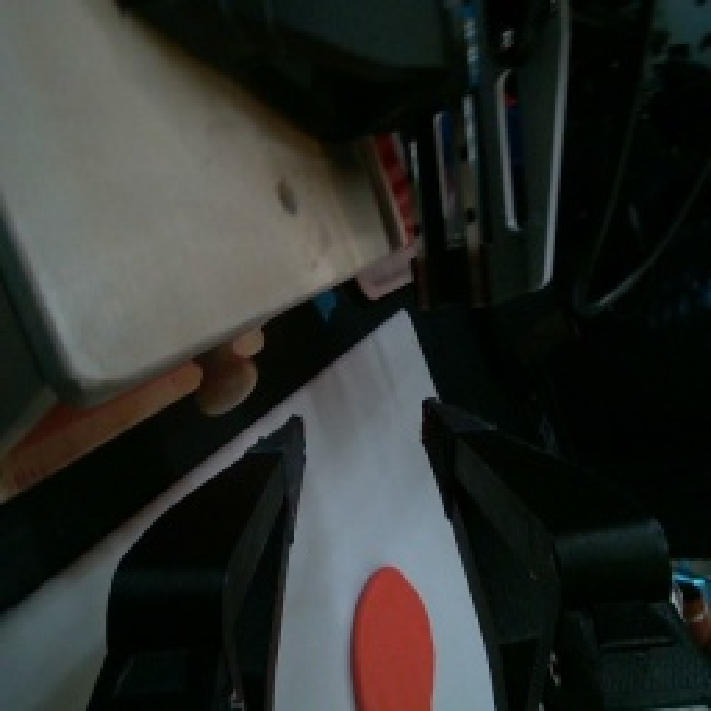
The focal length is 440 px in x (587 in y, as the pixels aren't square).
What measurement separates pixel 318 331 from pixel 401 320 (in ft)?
0.36

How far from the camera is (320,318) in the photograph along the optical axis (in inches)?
10.88

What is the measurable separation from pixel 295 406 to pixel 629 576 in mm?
183

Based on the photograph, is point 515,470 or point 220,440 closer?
point 515,470

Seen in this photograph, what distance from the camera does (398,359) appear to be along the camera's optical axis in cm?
33.7

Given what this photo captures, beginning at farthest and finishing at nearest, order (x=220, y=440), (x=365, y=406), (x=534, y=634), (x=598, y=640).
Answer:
1. (x=365, y=406)
2. (x=220, y=440)
3. (x=534, y=634)
4. (x=598, y=640)

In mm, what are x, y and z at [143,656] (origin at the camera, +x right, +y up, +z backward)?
(-35, -36, -69)

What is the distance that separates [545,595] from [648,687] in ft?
0.06

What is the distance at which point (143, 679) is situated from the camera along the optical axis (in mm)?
67

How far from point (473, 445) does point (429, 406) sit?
0.04 m

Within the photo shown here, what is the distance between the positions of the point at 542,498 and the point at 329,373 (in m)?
0.19

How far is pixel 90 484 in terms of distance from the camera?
148 millimetres

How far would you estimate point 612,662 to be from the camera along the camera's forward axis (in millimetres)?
66

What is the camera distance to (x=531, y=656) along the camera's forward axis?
0.10 m

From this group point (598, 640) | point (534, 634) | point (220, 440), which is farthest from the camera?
point (220, 440)

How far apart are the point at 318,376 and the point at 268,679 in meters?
0.17

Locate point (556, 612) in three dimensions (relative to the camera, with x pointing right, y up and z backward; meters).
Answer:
(0.034, -0.032, -0.073)

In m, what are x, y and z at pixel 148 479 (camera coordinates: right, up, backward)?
(-0.080, -0.033, -0.164)

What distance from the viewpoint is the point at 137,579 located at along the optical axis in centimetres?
7.1

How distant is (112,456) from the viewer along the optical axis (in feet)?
0.51

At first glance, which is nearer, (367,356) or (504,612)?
(504,612)

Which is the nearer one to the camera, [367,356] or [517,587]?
[517,587]

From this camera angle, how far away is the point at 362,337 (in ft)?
1.01
